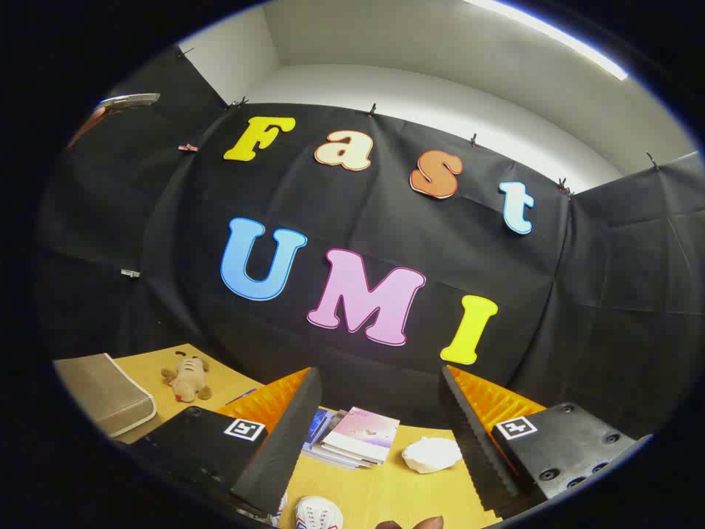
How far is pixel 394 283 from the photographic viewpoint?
2.651 feet

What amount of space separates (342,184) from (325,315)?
1.825 feet

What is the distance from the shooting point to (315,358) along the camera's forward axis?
796mm

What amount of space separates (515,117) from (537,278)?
3.775 ft

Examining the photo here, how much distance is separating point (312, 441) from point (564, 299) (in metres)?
1.093

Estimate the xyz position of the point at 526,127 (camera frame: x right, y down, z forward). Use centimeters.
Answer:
(99.4, -98.5, 93.3)

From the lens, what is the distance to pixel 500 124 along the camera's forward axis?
948 millimetres

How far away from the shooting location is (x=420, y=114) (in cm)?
98.3

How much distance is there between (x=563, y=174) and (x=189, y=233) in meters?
1.972

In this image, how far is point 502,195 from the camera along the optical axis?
0.828 metres

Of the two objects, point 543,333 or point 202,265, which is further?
point 202,265

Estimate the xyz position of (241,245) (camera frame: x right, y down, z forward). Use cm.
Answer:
(-44.3, -8.7, 88.4)

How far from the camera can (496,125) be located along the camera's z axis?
0.948 m

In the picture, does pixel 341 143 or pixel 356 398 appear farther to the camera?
pixel 341 143

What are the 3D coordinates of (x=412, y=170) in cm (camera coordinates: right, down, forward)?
(22.5, -43.4, 86.9)

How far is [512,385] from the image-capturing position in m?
0.714

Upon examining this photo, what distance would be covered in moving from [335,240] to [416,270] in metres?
0.307

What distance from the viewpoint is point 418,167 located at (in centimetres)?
86.6

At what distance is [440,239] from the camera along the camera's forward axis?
2.692 feet

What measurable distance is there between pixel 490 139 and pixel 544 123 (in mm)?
639
